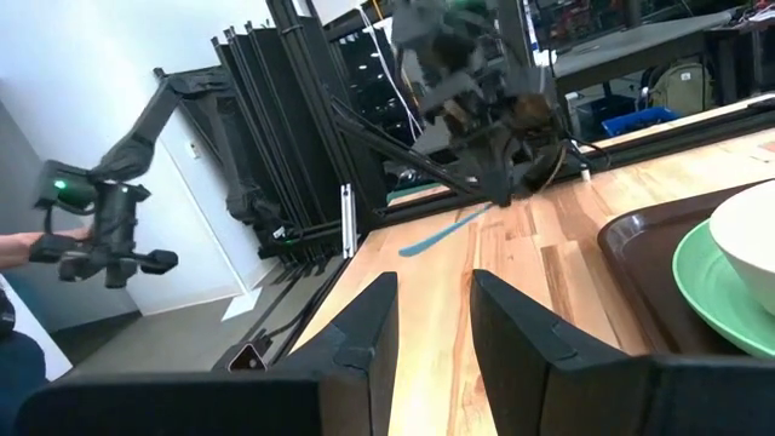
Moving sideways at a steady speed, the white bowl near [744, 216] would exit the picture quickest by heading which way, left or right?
right

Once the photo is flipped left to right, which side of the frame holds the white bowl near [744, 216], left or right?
left

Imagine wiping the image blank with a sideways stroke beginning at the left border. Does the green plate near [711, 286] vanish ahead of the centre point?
no

